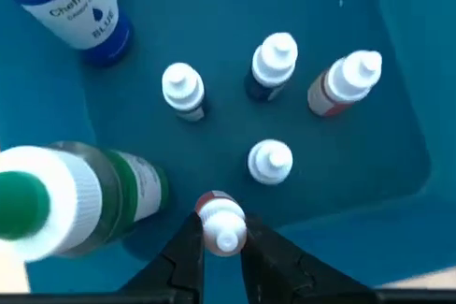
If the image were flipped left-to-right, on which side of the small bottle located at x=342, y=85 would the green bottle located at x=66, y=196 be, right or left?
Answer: Right.
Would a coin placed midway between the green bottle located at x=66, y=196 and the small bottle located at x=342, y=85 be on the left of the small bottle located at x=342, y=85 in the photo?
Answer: Yes.
